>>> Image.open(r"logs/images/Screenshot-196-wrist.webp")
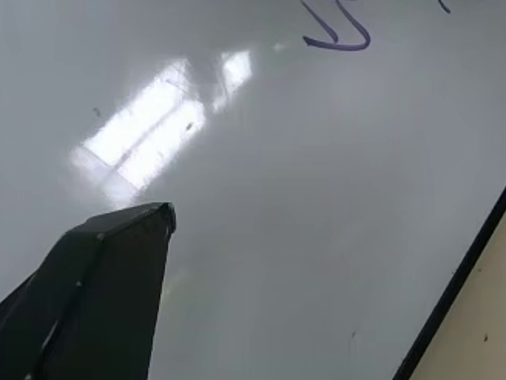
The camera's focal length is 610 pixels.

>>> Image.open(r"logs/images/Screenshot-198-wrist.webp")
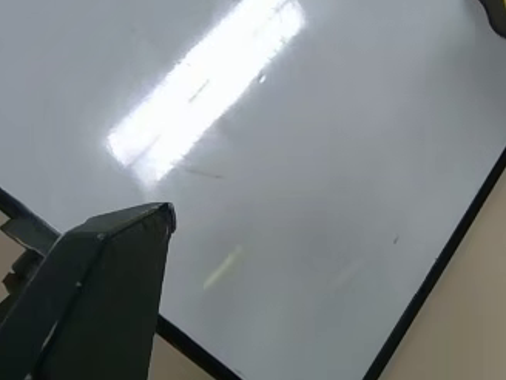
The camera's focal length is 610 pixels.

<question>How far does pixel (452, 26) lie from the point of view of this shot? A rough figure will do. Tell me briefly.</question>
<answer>From the viewpoint of this photo, pixel (452, 26) is 25cm away.</answer>
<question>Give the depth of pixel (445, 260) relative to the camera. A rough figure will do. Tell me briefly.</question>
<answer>From the viewpoint of this photo, pixel (445, 260) is 22cm away.</answer>
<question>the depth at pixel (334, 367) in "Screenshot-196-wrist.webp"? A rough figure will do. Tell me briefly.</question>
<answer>From the lens, pixel (334, 367) in "Screenshot-196-wrist.webp" is about 17cm away.</answer>
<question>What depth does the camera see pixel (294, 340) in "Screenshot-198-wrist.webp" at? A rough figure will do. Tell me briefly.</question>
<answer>The picture puts pixel (294, 340) in "Screenshot-198-wrist.webp" at a depth of 20cm.</answer>
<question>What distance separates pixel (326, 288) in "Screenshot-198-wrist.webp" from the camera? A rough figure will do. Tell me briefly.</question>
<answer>The picture puts pixel (326, 288) in "Screenshot-198-wrist.webp" at a depth of 21cm.</answer>
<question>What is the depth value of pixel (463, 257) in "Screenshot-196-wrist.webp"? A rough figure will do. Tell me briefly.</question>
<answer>Along the camera's viewing axis, pixel (463, 257) in "Screenshot-196-wrist.webp" is 19cm out.</answer>
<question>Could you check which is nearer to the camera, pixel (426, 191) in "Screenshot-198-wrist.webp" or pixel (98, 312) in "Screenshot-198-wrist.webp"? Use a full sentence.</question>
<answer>Of pixel (98, 312) in "Screenshot-198-wrist.webp" and pixel (426, 191) in "Screenshot-198-wrist.webp", the one nearer the lens is pixel (98, 312) in "Screenshot-198-wrist.webp".</answer>
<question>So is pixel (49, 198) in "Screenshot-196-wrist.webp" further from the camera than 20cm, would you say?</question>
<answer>no</answer>
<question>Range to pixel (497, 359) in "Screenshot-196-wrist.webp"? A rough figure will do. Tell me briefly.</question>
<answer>The distance from the camera to pixel (497, 359) in "Screenshot-196-wrist.webp" is 18cm.</answer>
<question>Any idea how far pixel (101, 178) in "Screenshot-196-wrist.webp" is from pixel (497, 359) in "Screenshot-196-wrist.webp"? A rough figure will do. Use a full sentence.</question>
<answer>The distance separating pixel (101, 178) in "Screenshot-196-wrist.webp" and pixel (497, 359) in "Screenshot-196-wrist.webp" is roughly 13cm.</answer>
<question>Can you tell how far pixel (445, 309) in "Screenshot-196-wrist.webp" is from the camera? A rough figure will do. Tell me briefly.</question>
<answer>The depth at pixel (445, 309) in "Screenshot-196-wrist.webp" is 19cm.</answer>
